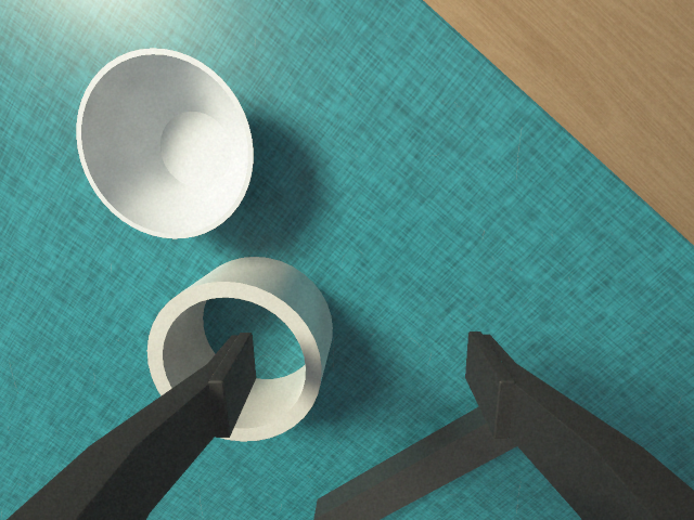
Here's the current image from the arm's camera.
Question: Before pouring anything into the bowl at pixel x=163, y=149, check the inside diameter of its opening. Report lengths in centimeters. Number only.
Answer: 8.1

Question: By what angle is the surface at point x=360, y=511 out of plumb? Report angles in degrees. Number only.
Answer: 90

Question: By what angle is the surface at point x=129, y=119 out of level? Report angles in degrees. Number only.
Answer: 55

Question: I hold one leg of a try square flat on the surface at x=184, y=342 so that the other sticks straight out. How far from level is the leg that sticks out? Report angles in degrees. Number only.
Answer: 0

